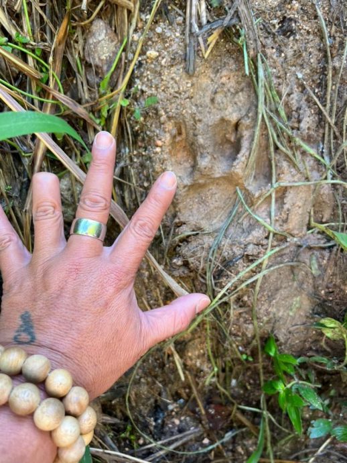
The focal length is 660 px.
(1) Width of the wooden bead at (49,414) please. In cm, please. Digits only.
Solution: 2.1
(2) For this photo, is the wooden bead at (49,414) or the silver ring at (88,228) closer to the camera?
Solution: wooden bead
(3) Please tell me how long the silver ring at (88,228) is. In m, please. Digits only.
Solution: 0.024
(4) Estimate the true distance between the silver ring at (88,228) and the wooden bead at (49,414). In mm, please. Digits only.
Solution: 126
